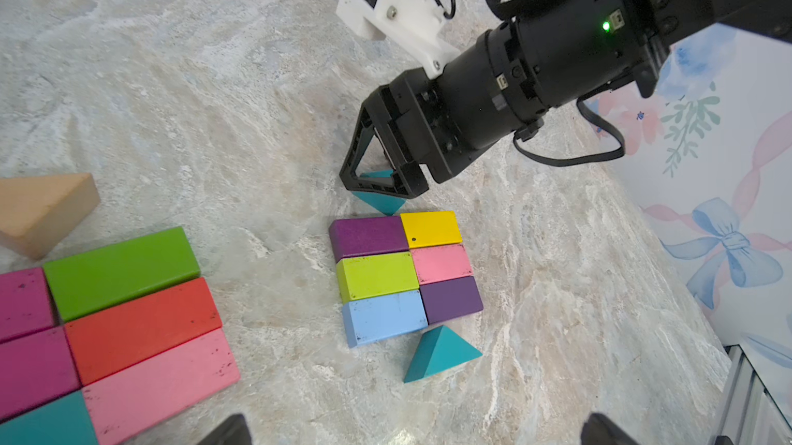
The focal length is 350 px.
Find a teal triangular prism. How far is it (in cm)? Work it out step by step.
Position in the image: (440, 352)
Opposite edges: (428, 330), (443, 370)
Size in pixels = √((443 - 428)² + (370 - 330)²) = 43 px
True size ≈ 3.0 cm
Distance = focal length × true size / size in pixels = 350 × 3.0 / 43 = 24.4 cm
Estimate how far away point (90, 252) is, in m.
0.18
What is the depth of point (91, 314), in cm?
17.1
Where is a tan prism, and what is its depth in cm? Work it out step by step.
Position in the image: (15, 209)
Opposite edges: (12, 178), (18, 253)
Size in pixels = √((18 - 12)² + (253 - 178)²) = 75 px
True size ≈ 3.4 cm
Distance = focal length × true size / size in pixels = 350 × 3.4 / 75 = 15.9 cm
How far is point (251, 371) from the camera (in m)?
0.21
